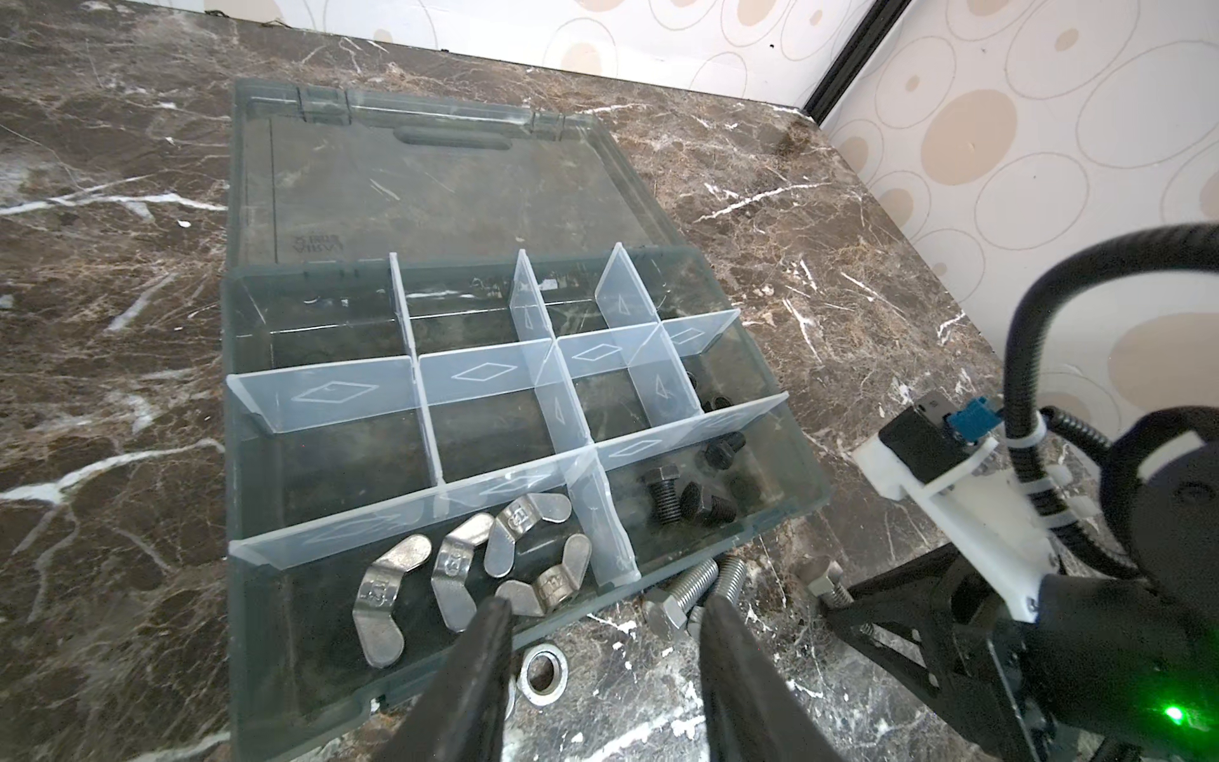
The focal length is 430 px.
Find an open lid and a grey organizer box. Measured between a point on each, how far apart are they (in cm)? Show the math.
Open lid: pixel (429, 172), depth ~ 34.9 cm
Grey organizer box: pixel (778, 462), depth ~ 29.8 cm
Gap in the image plane ~ 33.8 cm
Depth gap = 34.9 - 29.8 = 5.1 cm
Straight-line distance = sqrt(gap in the image plane**2 + depth gap**2) = sqrt(33.8**2 + 5.1**2) = 34.2 cm
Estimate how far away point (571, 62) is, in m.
0.530
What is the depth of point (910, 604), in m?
0.214
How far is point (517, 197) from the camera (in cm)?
36.9
